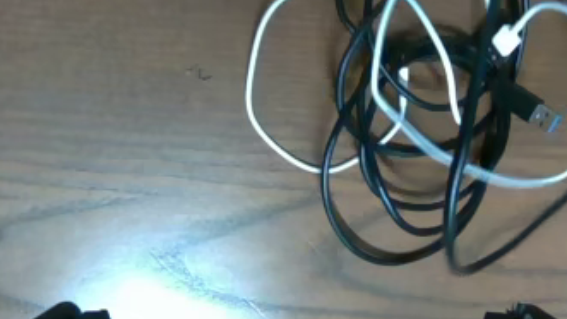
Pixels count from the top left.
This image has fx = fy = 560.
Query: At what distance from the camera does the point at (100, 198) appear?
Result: About 12.3 in.
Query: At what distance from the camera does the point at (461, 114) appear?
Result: About 13.7 in.
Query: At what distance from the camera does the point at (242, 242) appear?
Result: About 13.1 in.
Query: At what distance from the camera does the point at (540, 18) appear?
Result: About 13.9 in.
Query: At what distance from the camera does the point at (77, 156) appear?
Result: About 12.0 in.
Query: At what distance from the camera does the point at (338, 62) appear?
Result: About 13.0 in.
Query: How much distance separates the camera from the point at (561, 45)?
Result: Maybe 14.2 in.
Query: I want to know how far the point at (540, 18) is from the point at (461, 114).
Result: Straight line: 3.3 in.
